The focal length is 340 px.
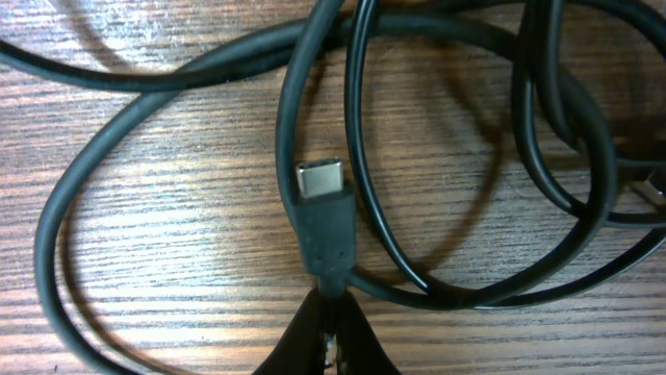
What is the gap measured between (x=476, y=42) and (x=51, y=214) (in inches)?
4.07

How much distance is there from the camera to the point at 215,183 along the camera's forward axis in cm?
8.1

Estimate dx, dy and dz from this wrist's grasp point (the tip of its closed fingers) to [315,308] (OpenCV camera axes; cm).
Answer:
(-0.3, -0.5, -1.5)

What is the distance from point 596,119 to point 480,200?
0.097 ft

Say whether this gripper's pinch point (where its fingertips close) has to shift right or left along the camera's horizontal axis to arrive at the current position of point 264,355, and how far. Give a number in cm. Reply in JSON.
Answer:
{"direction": "left", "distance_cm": 2.1}

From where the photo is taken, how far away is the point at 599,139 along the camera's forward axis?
6.9cm

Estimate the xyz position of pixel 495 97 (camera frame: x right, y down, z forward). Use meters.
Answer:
(0.036, -0.020, 0.076)

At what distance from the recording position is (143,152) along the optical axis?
7.7 cm

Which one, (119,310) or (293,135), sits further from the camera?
(119,310)

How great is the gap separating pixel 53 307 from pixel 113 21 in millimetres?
77

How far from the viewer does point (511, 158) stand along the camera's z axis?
0.082 m

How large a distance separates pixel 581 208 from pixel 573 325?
50 millimetres

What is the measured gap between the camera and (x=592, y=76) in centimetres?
7.5

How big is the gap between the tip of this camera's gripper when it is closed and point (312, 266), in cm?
1.9

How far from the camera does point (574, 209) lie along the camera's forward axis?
0.261ft

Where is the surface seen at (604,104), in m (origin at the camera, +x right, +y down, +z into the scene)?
(0.063, -0.019, 0.077)

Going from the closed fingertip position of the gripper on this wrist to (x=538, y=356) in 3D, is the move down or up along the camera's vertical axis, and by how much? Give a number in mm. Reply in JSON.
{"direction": "down", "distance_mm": 22}

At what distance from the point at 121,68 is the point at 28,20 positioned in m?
0.018

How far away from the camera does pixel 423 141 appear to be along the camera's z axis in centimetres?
7.9

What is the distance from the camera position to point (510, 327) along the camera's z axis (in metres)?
0.105

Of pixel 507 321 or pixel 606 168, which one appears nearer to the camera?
pixel 606 168

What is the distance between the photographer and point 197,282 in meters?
0.092

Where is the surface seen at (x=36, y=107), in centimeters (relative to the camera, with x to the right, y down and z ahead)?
(-6.4, -1.7, 7.2)

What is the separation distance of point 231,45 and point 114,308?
0.262ft

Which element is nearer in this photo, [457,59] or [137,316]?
[457,59]
